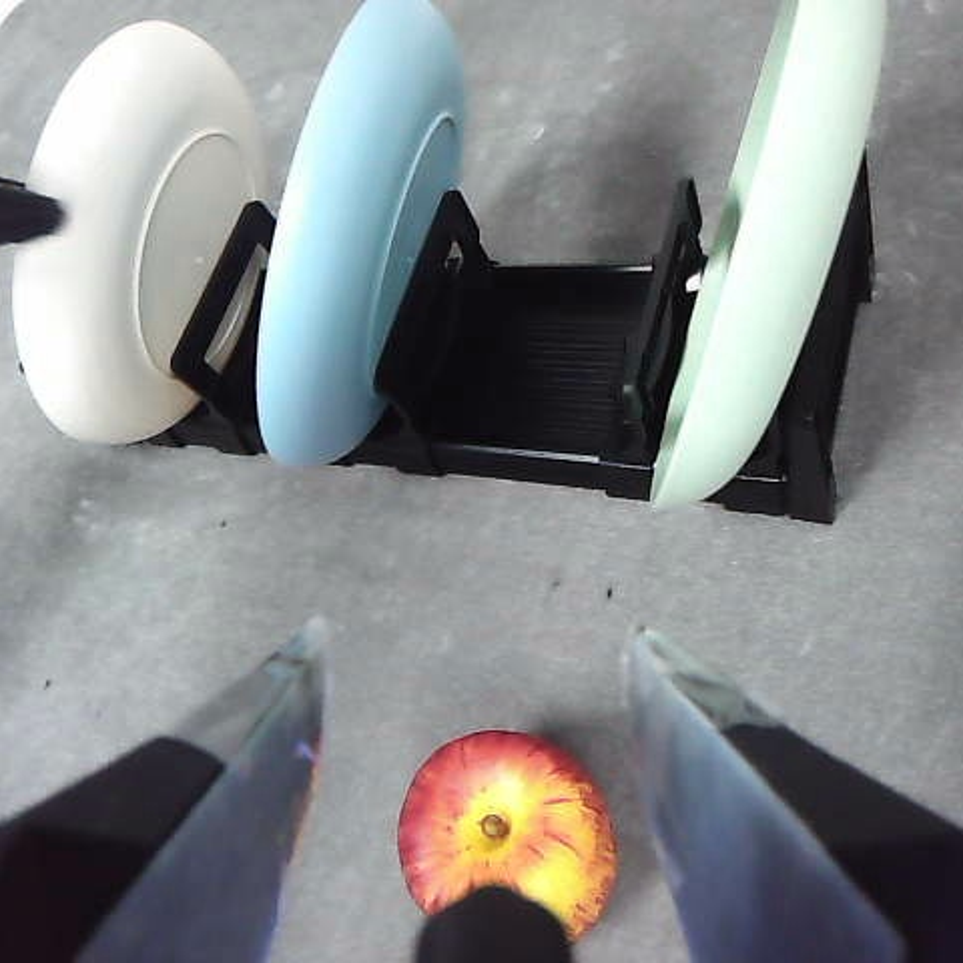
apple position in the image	(504, 825)
